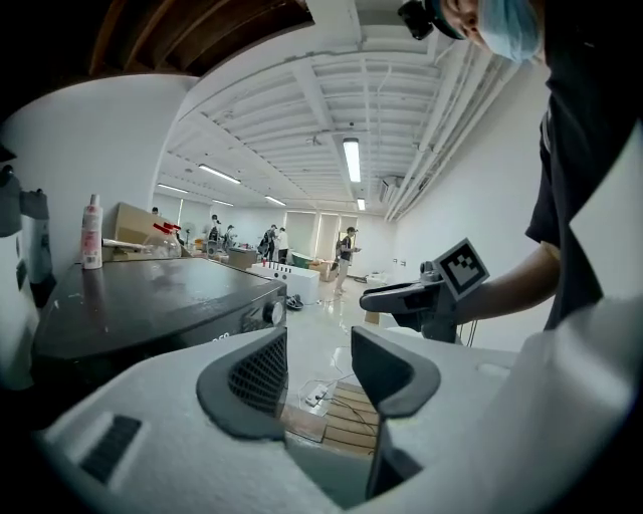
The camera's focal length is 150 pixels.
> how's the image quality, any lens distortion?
It's a wide fisheye view with strong curved distortion and dark corners, and the far people look a bit soft.
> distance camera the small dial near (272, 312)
approx. 0.39 m
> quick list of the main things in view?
Gripper jaws, a dark-topped appliance with a bottle on it, a masked person holding a device with a black-and-white marker, and several people in the background of a white room.
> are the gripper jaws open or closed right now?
They're open, with nothing held between them.
